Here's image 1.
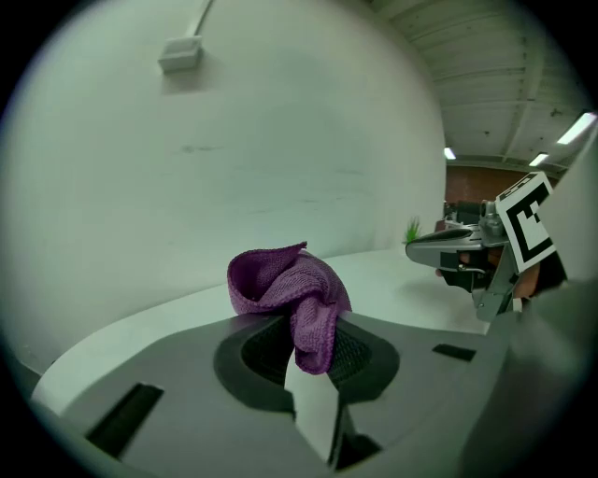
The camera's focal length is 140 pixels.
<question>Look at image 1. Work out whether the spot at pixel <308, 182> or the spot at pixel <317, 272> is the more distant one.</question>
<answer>the spot at pixel <308, 182></answer>
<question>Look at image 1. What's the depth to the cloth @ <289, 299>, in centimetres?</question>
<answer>about 8.7 cm</answer>
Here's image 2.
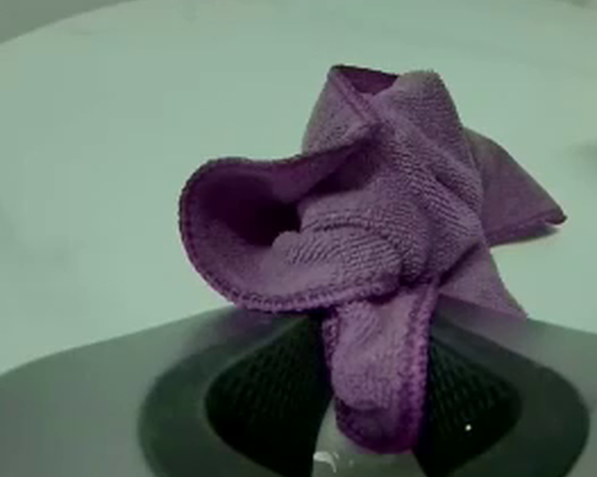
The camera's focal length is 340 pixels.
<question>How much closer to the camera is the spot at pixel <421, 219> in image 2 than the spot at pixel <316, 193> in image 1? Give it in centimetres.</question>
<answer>28.1 cm</answer>
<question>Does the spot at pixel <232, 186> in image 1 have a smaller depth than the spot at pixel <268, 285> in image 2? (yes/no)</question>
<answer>no</answer>
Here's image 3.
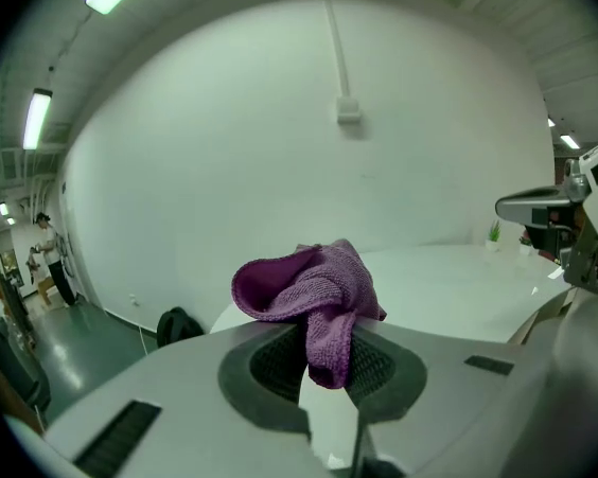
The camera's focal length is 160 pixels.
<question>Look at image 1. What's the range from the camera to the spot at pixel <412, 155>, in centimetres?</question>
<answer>about 56.9 cm</answer>
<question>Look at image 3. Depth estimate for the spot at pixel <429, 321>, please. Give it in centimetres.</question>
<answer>about 25.2 cm</answer>
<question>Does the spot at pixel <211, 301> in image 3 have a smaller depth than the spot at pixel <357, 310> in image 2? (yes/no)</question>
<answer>no</answer>
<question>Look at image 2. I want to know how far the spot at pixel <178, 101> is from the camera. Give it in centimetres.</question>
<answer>about 20.6 cm</answer>
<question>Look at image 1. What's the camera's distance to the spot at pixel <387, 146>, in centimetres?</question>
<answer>about 46.9 cm</answer>
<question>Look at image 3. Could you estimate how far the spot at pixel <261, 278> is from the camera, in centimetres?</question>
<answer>about 10.5 cm</answer>
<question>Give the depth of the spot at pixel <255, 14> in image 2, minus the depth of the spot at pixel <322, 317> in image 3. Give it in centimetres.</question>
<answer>20.9 cm</answer>
